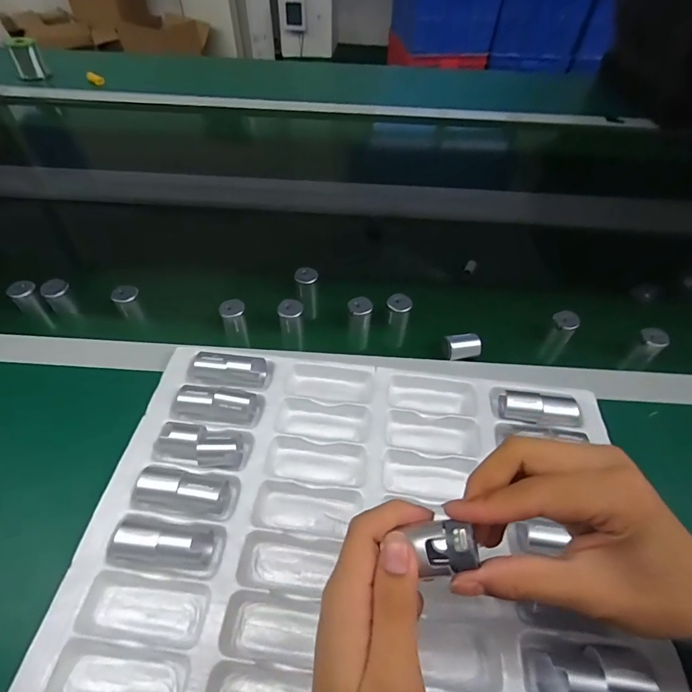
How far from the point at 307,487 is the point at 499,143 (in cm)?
208.7

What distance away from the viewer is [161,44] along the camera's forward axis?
2.280m

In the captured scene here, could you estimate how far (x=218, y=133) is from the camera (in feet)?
6.625

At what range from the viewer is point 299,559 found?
1.124ft

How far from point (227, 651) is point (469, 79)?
2268 millimetres

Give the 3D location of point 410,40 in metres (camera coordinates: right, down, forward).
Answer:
(0.350, -1.647, 2.229)

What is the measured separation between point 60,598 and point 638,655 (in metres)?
0.417

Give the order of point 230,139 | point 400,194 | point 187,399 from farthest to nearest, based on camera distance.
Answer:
point 230,139 > point 400,194 > point 187,399

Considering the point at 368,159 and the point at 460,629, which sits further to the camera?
the point at 368,159

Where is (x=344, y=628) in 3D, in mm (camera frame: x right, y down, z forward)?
(-1, 140, 206)

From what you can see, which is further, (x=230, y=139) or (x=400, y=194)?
(x=230, y=139)

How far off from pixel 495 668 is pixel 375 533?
0.580 ft

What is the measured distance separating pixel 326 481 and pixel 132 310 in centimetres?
32.7

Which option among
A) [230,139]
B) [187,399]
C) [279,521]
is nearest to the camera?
[279,521]

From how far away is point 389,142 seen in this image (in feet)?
7.699

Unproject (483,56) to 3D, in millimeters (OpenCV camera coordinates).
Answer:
(729, -1532, 2192)

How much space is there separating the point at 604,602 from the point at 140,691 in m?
0.305

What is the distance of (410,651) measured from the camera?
0.637 ft

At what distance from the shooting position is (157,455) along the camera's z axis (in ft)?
1.273

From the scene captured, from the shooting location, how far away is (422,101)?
207.3 cm

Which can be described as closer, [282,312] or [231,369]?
[231,369]

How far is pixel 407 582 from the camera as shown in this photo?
20.7cm

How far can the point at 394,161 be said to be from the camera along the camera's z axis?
239.0cm
